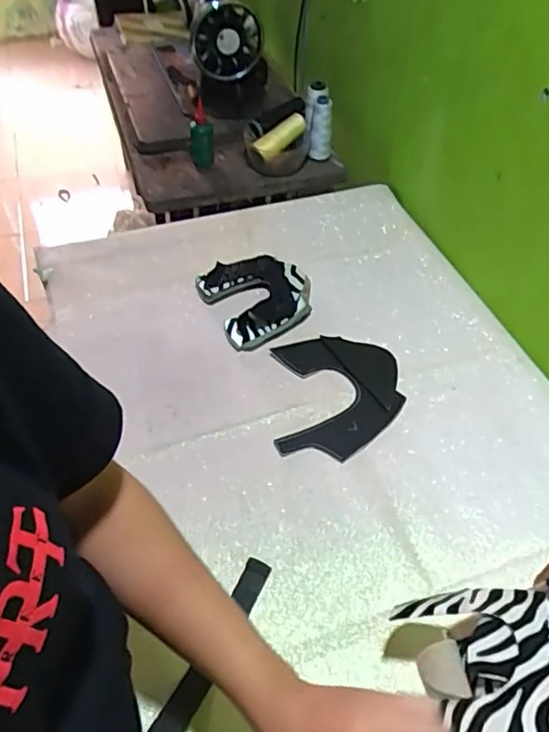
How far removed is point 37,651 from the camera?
0.232 metres

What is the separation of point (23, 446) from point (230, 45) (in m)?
0.995

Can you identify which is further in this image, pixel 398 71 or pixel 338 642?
pixel 398 71

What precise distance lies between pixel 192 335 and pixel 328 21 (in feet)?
2.361

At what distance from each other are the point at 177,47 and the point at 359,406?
1041 mm

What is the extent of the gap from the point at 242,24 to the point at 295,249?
0.426 m

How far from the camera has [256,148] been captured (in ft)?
3.359

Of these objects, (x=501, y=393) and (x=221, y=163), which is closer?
(x=501, y=393)

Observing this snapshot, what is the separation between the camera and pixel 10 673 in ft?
0.722

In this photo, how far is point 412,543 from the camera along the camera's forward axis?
60.1cm

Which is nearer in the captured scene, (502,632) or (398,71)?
(502,632)

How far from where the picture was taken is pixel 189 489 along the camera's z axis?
0.643 metres

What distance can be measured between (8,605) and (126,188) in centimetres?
233.7

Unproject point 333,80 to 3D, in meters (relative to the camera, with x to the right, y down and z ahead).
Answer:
(0.122, -0.588, 1.195)

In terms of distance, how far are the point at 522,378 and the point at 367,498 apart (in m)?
0.287

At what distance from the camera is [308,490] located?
0.643 meters

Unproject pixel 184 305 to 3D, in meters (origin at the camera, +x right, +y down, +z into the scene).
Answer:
(-0.128, -0.087, 0.827)

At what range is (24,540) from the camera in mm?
233

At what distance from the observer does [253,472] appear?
65.8 cm

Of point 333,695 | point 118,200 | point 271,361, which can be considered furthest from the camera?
point 118,200

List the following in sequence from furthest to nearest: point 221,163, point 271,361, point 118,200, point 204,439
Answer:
1. point 118,200
2. point 221,163
3. point 271,361
4. point 204,439

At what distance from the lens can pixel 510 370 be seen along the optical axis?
77.0cm

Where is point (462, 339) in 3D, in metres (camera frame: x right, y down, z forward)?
(0.262, -0.037, 0.808)
